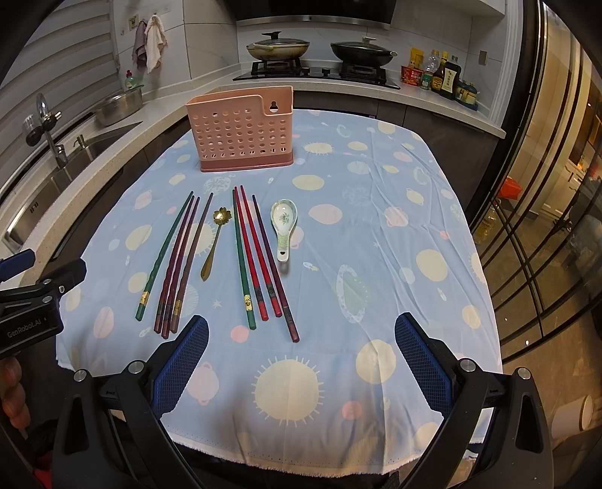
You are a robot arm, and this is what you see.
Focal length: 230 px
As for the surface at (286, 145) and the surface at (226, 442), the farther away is the surface at (286, 145).
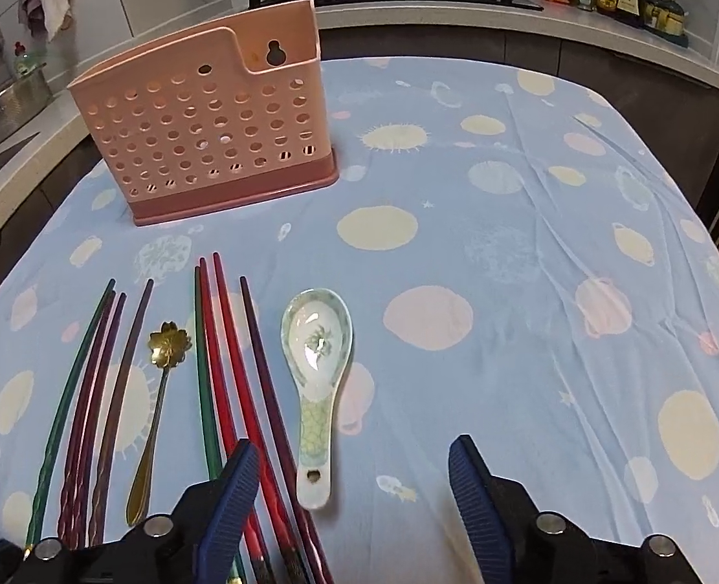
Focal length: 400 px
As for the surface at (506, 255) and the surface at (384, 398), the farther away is the surface at (506, 255).
